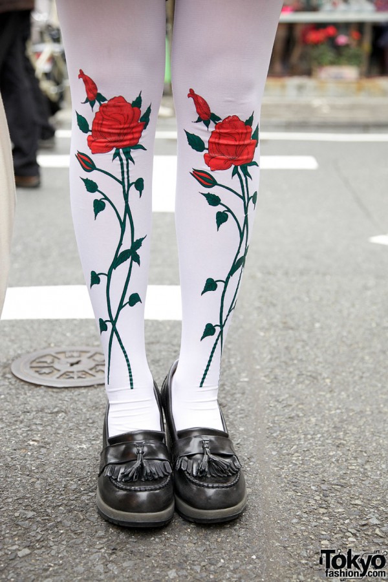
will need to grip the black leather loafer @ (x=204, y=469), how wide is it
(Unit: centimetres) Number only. 8.3
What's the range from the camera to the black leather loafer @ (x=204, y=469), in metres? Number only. 1.426
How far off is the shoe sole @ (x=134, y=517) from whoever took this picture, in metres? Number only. 1.390
